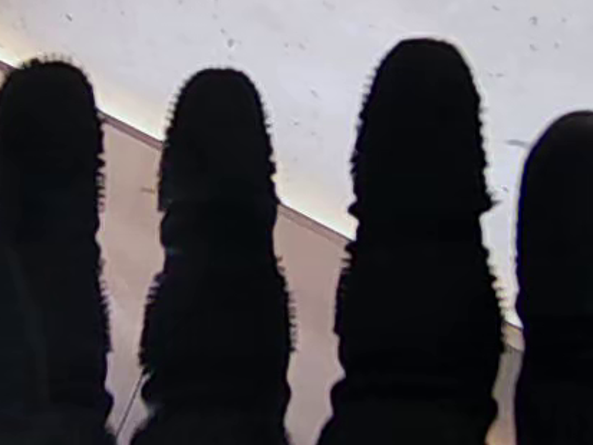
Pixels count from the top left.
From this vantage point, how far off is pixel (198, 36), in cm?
Around 66.5 centimetres
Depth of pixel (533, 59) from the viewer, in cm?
Around 58.0 centimetres
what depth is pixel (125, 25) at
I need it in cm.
Around 68.5 centimetres
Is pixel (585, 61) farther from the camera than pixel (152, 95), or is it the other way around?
Pixel (152, 95)
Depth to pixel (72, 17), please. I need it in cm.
Around 70.0 centimetres
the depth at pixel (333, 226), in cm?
Around 65.8 centimetres
